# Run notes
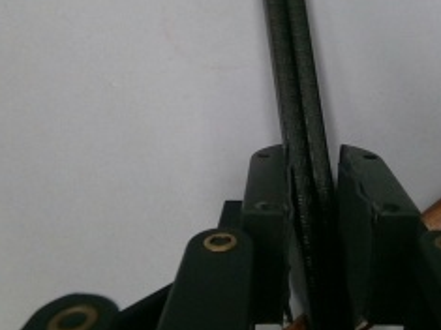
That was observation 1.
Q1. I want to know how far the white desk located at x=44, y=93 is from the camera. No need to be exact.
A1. By my estimate, the white desk located at x=44, y=93 is 125 millimeters from the camera.

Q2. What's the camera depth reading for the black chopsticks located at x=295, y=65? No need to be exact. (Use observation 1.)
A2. From the lens, the black chopsticks located at x=295, y=65 are about 112 millimeters away.

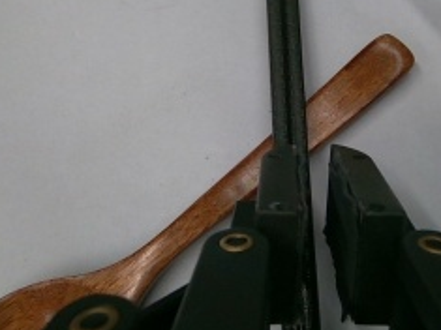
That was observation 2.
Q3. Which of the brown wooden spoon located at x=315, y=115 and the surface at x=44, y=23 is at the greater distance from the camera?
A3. Given the brown wooden spoon located at x=315, y=115 and the surface at x=44, y=23, the farther one from the lens is the surface at x=44, y=23.

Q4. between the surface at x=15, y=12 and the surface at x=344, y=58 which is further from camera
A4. From the camera's viewpoint, the farther of the surface at x=15, y=12 and the surface at x=344, y=58 is the surface at x=15, y=12.

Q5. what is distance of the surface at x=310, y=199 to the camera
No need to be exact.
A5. From the lens, the surface at x=310, y=199 is about 104 millimeters away.

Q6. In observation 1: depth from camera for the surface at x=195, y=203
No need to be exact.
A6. The distance from the camera to the surface at x=195, y=203 comes out to 112 millimeters.

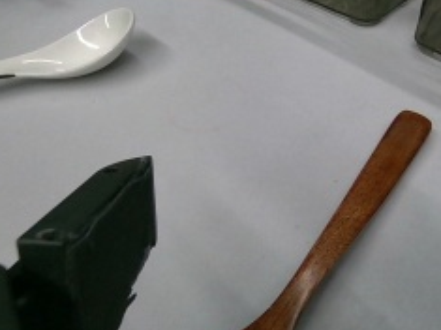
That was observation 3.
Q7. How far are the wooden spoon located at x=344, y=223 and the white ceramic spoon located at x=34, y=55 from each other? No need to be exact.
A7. From the wooden spoon located at x=344, y=223 to the white ceramic spoon located at x=34, y=55 it is 187 millimeters.

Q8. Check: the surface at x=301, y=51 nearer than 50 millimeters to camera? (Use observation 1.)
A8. No.

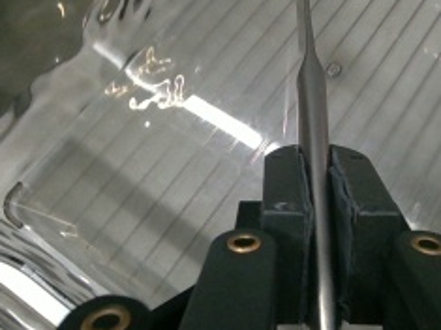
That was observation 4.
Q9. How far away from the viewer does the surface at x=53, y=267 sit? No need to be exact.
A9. Measured from the camera, the surface at x=53, y=267 is 162 millimeters away.

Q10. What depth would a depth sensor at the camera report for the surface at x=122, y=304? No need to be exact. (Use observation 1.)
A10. The image puts the surface at x=122, y=304 at a depth of 109 millimeters.

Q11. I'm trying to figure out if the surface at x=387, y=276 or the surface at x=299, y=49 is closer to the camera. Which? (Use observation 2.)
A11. Between the surface at x=387, y=276 and the surface at x=299, y=49, the one that comes first in depth is the surface at x=387, y=276.

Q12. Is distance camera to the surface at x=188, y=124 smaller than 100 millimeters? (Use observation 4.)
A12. No.

